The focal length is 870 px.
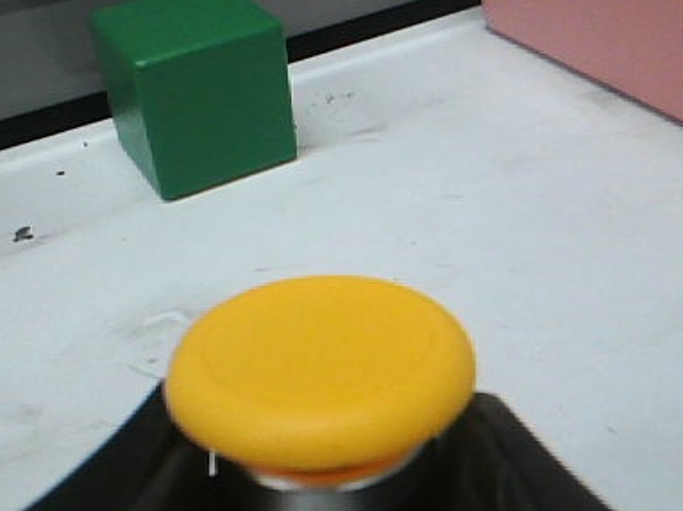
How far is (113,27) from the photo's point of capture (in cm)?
27.4

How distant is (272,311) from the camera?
0.369ft

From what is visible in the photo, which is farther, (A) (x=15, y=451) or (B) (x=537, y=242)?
(B) (x=537, y=242)

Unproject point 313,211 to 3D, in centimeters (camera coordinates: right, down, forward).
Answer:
(-0.9, -1.4, 27.2)

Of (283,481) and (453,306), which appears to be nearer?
(283,481)

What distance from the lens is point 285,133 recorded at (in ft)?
0.94

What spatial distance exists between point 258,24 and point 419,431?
19.6 cm

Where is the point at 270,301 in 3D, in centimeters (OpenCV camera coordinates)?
(-0.9, 0.6, 11.4)

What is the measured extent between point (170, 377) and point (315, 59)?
0.887ft

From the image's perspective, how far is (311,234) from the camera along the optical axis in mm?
263

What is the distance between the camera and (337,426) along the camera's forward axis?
95mm

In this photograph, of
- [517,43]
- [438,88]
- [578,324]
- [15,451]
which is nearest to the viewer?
[15,451]

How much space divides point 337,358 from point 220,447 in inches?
0.67

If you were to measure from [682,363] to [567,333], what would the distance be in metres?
0.03

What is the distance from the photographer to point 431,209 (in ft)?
0.88

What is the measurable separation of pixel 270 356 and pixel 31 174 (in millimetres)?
222

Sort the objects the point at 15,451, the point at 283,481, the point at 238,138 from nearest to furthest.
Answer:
1. the point at 283,481
2. the point at 15,451
3. the point at 238,138

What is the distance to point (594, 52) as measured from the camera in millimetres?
312

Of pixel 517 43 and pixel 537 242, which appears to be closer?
pixel 537 242

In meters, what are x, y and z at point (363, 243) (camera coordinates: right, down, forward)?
(0.007, -0.003, 0.257)

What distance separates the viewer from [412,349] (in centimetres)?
10.5

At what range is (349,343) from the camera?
0.348 ft

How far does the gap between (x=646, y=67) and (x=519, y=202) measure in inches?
2.77
